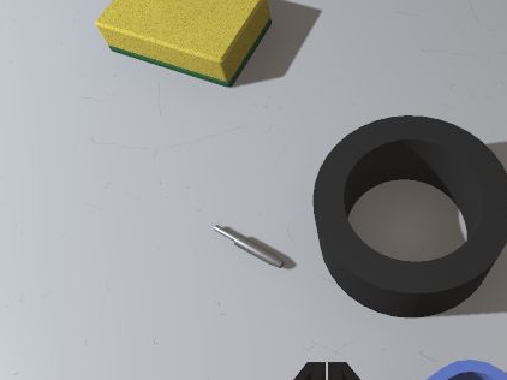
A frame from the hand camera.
<question>In this wrist-cam shot, is the plug on the left or the right side of the fingers?
A. left B. right</question>
<answer>A</answer>
<question>What tool-frame translation puts the tip on the sponge at (186,23)?
A. 102 mm left / 135 mm up / 257 mm forward B. 102 mm right / 135 mm up / 257 mm forward C. 102 mm right / 135 mm down / 257 mm forward D. 102 mm left / 135 mm down / 257 mm forward</question>
<answer>A</answer>
<question>Before approaching the roll of tape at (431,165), how far must I move horizontally and vertically to be lined up?
A. 66 mm right / 40 mm up B. 66 mm right / 40 mm down C. 66 mm left / 40 mm up D. 66 mm left / 40 mm down</question>
<answer>A</answer>
<question>How much reach is still needed along the approach axis to get level with the roll of tape?
A. 114 mm B. 175 mm</question>
<answer>B</answer>
<question>Is point (189,5) positioned to the left or right of the gripper in this frame?
A. right B. left</question>
<answer>B</answer>
<question>What's the approach distance from the fingertips to the plug?
A. 166 mm B. 77 mm</question>
<answer>A</answer>
<question>how far forward must the claw go to be level with point (189,5)
A. 128 mm B. 268 mm</question>
<answer>B</answer>
